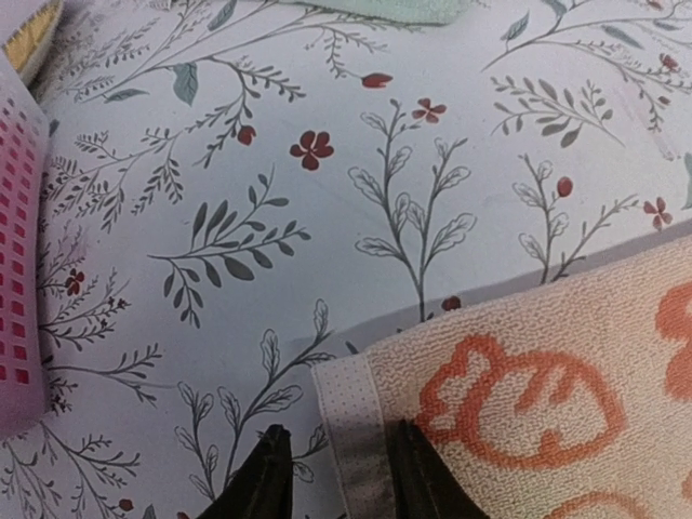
Of pixel (625,367) and pixel (140,413), the one nearer the lens is pixel (625,367).
Pixel (155,204) and pixel (582,275) are 6.3 inches apart.
In camera coordinates, pixel (582,275) has a depth of 3.7 inches.
The straight-line distance between pixel (87,293) and pixel (217,56) is 5.2 inches.
Checking pixel (465,183) against pixel (87,293), the one with less depth is pixel (465,183).
Taking depth into account, pixel (140,413) and pixel (465,183) are 5.7 inches apart.
